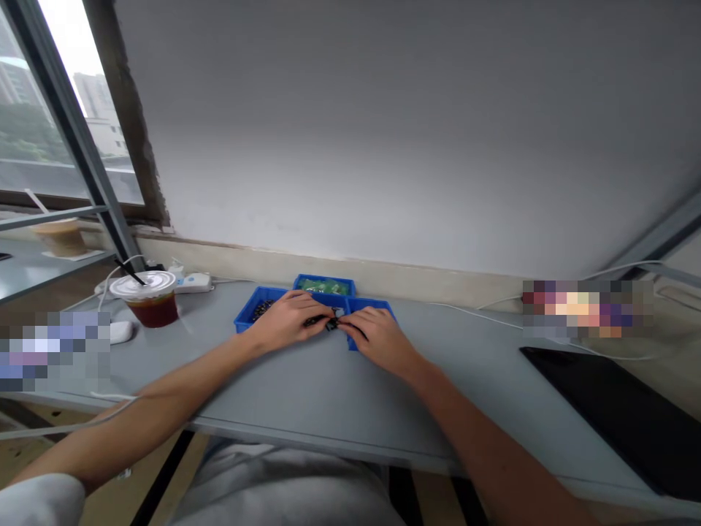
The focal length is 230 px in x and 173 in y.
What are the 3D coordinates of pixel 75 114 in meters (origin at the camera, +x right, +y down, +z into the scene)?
(-0.500, -0.360, 0.336)

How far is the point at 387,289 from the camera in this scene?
0.630 m

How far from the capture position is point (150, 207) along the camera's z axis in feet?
1.584

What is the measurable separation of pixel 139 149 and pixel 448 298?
33.79 inches

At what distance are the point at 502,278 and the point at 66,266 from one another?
109.1 cm

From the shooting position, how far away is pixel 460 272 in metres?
0.623

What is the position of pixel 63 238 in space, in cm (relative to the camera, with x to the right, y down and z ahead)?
(-72.7, -8.2, 45.9)

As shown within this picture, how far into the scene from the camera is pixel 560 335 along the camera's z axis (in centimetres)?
60.2

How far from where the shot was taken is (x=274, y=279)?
2.010 feet

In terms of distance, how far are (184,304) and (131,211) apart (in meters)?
0.338

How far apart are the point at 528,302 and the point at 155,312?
79.4cm

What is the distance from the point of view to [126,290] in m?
0.330

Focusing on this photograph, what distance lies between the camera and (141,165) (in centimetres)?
43.0

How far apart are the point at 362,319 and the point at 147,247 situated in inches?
24.21

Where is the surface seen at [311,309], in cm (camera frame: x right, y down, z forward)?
(-6.2, 9.5, 34.7)

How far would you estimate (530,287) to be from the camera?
0.618 meters

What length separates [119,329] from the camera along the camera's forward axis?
0.354 meters
